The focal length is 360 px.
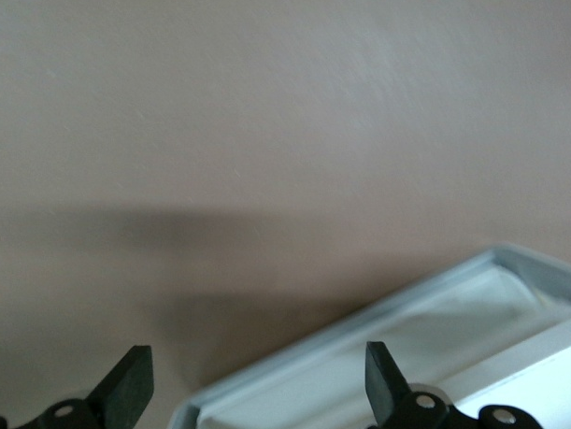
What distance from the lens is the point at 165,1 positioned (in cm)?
23.9

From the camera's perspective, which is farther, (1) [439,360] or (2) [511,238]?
(2) [511,238]

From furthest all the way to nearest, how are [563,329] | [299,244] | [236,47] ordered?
1. [299,244]
2. [236,47]
3. [563,329]

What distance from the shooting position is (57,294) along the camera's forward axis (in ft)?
0.91

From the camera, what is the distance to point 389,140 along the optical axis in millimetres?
262

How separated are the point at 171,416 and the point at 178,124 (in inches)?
9.37

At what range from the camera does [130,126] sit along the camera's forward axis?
25.4 centimetres

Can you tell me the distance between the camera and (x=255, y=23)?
24.3cm

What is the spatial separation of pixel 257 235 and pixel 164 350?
122 mm

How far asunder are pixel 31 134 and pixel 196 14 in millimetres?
143

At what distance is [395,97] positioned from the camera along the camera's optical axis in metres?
0.26

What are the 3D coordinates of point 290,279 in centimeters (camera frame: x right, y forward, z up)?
(0.4, 28.0, -5.1)

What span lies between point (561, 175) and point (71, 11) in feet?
1.20

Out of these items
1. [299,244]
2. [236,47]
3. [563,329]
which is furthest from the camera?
[299,244]

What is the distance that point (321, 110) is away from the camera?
256 millimetres

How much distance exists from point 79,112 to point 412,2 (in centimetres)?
24.2

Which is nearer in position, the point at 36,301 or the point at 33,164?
the point at 33,164

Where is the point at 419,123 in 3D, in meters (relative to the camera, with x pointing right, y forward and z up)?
(0.096, 0.260, 0.065)

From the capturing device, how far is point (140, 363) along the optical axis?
13.7 centimetres

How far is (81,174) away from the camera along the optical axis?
0.26 meters

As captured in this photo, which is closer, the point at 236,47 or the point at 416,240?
the point at 236,47

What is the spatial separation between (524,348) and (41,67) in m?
0.34

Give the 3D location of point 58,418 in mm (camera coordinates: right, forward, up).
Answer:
(-63, 100, -57)
